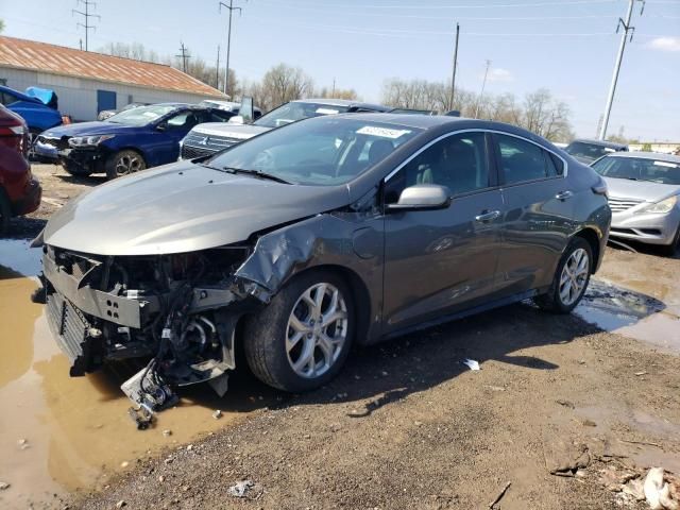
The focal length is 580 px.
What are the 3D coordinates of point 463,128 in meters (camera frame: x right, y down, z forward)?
(0.93, -0.96, 4.35)

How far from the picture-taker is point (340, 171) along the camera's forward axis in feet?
12.5

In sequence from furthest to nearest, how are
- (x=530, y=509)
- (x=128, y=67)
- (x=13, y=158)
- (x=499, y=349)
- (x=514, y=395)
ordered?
(x=128, y=67) → (x=13, y=158) → (x=499, y=349) → (x=514, y=395) → (x=530, y=509)

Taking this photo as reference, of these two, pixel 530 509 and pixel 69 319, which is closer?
pixel 530 509

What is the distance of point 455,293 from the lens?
13.7 ft

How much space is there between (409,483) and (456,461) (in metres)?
0.36

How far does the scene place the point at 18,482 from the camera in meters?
2.52

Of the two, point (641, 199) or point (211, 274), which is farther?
point (641, 199)

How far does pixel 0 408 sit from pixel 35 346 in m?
0.83

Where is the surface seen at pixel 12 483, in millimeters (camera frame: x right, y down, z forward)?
(-1425, 996, 2510)

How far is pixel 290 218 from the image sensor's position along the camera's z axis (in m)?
3.23

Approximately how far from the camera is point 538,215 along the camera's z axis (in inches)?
189

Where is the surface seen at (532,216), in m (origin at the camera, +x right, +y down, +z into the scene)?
(1.58, -0.32, 4.73)

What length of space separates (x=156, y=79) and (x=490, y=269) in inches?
1583

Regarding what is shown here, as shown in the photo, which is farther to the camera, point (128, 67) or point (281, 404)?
point (128, 67)

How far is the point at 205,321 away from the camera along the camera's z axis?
308cm

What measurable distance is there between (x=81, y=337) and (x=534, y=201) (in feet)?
11.6

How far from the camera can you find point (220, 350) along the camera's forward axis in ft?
10.2

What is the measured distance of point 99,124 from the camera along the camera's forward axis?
10672 mm

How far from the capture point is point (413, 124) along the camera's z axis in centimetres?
423

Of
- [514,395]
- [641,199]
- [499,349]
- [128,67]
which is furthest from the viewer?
[128,67]

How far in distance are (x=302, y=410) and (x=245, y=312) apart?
0.67 m

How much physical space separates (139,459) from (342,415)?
1088 millimetres
